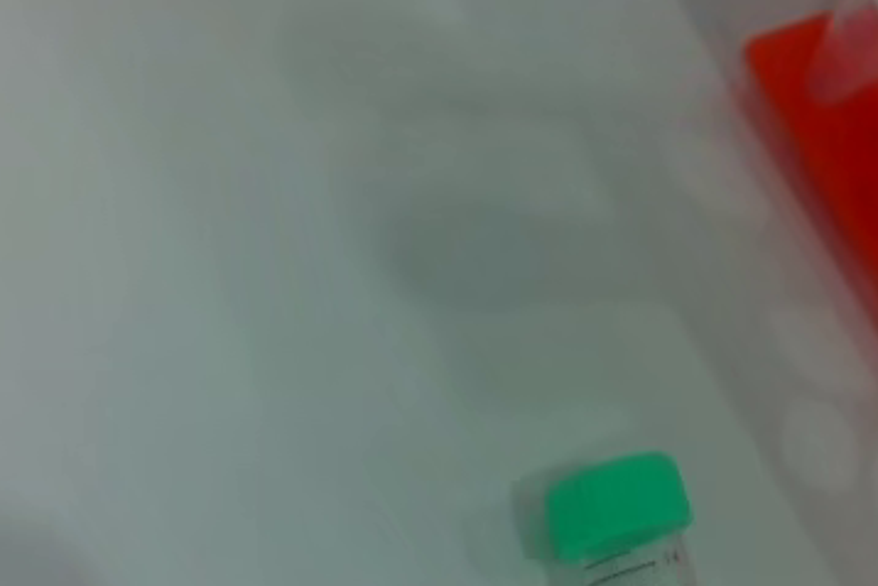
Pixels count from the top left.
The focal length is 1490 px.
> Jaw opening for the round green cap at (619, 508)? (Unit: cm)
1.2 cm
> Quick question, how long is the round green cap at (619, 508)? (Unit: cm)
2.0 cm
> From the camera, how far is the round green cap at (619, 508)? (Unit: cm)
20.8 cm
